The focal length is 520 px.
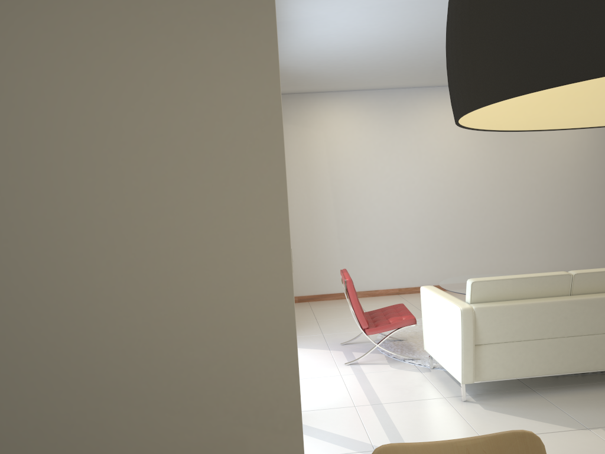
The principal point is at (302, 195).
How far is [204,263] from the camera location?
2.12 m

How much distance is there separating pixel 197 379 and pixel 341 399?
7.51ft

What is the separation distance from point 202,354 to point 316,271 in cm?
594

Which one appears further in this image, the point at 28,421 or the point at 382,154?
the point at 382,154

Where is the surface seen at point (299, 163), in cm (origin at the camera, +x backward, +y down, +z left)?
(-799, -50, 5)

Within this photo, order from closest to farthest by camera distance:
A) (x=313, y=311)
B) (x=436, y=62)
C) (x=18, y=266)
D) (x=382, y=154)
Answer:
(x=18, y=266) < (x=436, y=62) < (x=313, y=311) < (x=382, y=154)

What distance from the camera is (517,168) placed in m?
8.25

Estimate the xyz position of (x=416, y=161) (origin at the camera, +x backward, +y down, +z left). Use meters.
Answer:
(-8.13, -0.53, -1.77)

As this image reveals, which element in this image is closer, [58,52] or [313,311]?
[58,52]

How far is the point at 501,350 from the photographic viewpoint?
12.6 feet

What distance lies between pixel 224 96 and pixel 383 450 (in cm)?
141

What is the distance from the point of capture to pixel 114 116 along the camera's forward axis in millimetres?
2092

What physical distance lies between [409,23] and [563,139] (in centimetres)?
461

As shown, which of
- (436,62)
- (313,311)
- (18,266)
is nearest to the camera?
(18,266)

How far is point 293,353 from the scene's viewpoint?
7.03ft

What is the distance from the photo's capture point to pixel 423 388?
13.9 feet

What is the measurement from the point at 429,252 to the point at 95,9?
22.5 feet

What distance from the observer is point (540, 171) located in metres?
8.28

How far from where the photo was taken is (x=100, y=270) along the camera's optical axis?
2.08 m

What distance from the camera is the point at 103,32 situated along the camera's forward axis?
209cm

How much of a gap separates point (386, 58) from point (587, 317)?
12.0 feet

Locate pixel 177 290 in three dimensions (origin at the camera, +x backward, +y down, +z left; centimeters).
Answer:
(-211, 38, 50)

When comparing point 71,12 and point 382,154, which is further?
point 382,154
